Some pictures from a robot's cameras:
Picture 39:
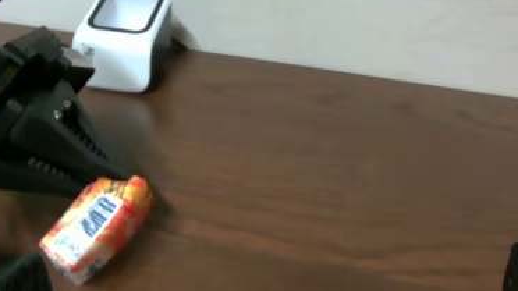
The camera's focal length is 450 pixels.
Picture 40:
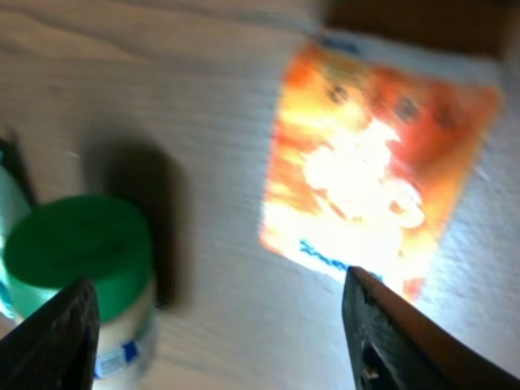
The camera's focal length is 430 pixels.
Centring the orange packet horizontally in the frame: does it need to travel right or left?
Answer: left
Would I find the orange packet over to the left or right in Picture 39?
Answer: left
